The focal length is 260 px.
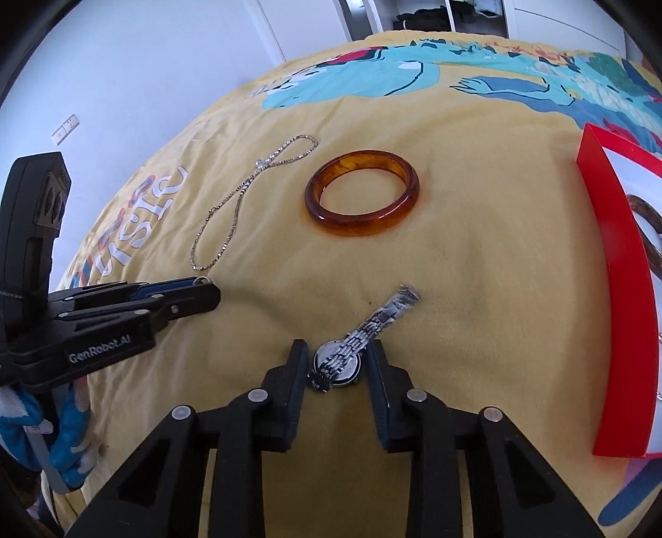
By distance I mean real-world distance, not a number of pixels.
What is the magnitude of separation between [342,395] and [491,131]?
0.217 meters

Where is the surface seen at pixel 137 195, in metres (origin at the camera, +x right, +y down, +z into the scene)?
(-0.377, -0.164, 0.352)

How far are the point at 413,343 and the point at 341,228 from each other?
0.259 ft

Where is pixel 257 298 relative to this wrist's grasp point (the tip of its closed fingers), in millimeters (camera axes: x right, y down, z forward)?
(-46, -28, 12)

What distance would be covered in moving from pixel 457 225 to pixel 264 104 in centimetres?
42.6

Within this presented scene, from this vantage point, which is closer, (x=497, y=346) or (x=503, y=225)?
(x=497, y=346)

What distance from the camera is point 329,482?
0.264 ft

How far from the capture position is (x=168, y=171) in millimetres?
334

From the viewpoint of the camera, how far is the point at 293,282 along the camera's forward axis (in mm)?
139

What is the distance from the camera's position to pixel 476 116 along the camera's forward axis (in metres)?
0.169

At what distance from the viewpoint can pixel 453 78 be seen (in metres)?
0.234

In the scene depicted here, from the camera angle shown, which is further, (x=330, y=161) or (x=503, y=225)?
(x=330, y=161)

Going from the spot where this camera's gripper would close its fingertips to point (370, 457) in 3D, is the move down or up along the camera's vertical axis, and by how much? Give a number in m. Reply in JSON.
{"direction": "down", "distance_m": 0.032}

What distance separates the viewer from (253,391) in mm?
77

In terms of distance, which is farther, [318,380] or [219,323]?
[219,323]

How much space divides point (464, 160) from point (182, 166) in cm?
38.4

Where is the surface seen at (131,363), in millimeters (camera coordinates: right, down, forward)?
(-160, 63, 143)

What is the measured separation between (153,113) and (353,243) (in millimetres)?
1753

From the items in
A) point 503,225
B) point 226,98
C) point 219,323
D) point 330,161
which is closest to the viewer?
point 503,225

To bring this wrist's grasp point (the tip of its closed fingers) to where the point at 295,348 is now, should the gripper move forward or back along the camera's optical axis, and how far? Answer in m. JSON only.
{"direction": "back", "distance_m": 0.022}

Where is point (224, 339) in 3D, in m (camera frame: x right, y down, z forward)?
(-0.063, 0.032, 0.133)

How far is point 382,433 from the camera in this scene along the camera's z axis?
6.7 cm

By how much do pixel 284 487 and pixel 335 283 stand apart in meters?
0.103

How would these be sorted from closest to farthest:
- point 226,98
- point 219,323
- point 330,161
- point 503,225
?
point 503,225, point 219,323, point 330,161, point 226,98

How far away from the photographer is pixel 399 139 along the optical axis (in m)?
0.178

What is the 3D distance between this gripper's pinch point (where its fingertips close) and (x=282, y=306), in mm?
38

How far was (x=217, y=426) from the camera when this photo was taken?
0.063 meters
